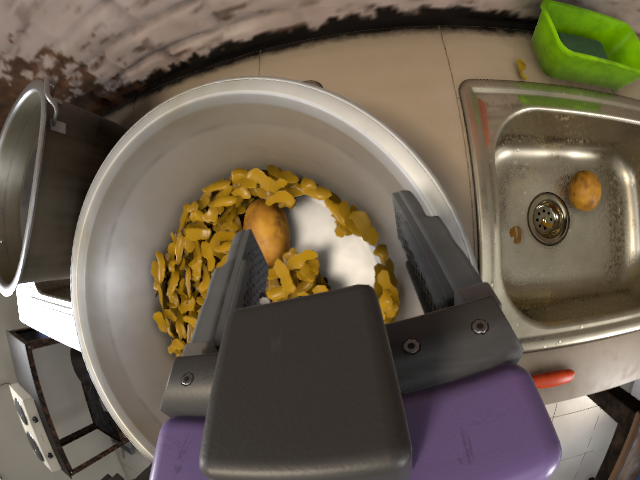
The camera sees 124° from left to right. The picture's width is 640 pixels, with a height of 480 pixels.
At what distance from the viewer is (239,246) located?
0.142 m

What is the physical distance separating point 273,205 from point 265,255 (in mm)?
62

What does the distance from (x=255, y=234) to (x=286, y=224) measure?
0.134ft

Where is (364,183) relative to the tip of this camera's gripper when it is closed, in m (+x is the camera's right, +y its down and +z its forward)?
(0.037, -0.047, 0.108)

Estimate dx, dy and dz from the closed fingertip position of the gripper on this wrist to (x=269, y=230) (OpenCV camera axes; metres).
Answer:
(-0.062, -0.007, 0.182)

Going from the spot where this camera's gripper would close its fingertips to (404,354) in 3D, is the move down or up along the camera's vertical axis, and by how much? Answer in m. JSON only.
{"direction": "down", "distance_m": 0.031}

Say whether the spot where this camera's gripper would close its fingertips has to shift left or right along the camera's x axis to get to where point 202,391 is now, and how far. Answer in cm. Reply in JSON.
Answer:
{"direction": "left", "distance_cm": 3.5}

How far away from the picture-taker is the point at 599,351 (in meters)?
0.276

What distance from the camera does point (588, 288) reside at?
1.244 feet

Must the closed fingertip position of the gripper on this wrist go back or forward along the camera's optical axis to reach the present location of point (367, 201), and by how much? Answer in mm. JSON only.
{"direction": "forward", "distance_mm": 137}

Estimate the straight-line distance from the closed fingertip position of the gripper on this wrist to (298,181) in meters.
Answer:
0.201

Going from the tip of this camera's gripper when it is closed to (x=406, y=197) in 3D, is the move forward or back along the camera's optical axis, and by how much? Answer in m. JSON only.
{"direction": "back", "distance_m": 0.021}

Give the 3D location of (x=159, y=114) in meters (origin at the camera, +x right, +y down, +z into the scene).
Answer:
(-0.161, -0.126, 0.248)

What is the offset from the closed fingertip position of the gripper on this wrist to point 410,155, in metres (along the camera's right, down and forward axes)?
(0.058, -0.053, 0.031)

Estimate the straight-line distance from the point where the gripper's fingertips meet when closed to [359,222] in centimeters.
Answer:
15.6

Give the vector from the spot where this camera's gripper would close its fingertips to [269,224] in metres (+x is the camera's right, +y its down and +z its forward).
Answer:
(-0.062, -0.014, 0.184)

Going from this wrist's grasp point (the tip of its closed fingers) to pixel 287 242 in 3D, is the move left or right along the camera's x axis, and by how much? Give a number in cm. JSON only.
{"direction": "left", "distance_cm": 4.3}

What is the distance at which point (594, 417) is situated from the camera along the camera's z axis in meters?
0.854

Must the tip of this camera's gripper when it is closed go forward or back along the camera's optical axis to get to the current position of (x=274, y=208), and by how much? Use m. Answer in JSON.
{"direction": "forward", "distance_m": 0.196}

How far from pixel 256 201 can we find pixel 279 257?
0.075 m
